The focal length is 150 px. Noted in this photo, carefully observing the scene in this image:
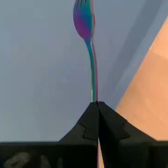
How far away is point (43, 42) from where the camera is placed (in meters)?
0.166

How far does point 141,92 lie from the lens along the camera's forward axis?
0.551 ft

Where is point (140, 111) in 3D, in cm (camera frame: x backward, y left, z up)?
(-17.1, -6.4, -3.1)

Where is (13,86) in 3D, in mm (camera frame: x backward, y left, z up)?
(-174, 81, -3)

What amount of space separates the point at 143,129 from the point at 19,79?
0.502 feet

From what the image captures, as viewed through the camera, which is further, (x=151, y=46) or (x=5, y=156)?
(x=151, y=46)

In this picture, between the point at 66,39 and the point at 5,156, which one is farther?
the point at 66,39

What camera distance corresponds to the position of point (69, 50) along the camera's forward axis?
0.166 meters

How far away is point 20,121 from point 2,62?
0.070m

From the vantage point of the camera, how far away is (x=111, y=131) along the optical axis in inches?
2.71

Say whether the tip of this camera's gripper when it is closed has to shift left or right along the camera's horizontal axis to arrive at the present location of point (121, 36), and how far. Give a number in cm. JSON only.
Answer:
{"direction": "right", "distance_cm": 2.9}

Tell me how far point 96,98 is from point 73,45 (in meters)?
0.064

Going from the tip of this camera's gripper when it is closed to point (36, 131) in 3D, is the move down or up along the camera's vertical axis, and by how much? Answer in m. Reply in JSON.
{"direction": "down", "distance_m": 0.037}

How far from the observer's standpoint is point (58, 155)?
3.4 cm

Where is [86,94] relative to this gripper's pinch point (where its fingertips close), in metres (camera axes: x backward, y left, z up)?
(-0.060, 0.009, 0.006)

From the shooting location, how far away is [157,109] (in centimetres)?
17.0

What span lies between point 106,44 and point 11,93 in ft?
0.395

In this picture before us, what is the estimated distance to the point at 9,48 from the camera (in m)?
0.169

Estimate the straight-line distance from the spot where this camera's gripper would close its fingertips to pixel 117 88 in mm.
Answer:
66

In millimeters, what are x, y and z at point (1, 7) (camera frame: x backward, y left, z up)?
(-164, 90, 83)

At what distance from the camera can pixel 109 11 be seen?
15.9 centimetres

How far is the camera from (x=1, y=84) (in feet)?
0.572

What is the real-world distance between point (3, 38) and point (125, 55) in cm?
13.6

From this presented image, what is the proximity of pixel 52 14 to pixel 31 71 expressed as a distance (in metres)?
0.067
